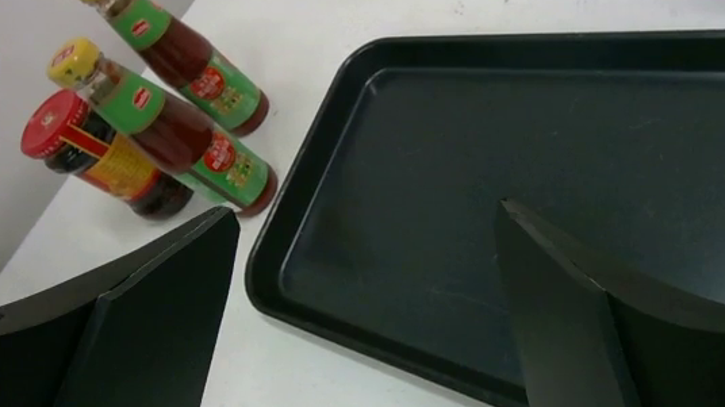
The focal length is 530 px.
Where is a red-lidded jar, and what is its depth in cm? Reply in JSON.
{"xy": [65, 134], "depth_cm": 40.6}
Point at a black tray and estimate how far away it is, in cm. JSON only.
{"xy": [658, 145], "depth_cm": 31.7}
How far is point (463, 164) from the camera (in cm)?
37.6
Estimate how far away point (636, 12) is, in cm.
37.5
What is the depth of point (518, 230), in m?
0.125
